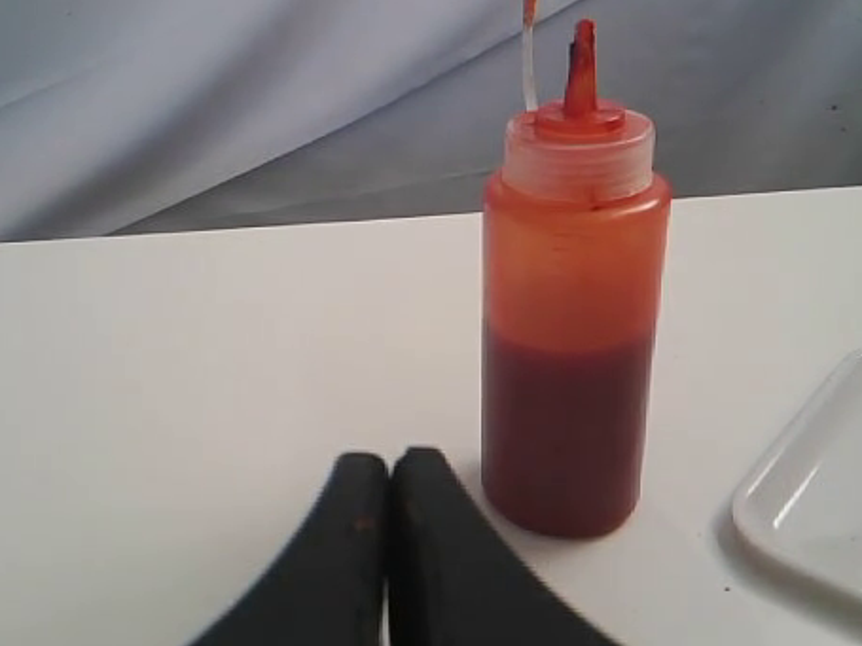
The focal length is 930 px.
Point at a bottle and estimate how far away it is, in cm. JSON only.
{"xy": [576, 197], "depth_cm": 32.8}
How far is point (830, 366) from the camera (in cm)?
50.3
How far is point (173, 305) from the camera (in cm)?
60.2
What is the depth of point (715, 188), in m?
1.307
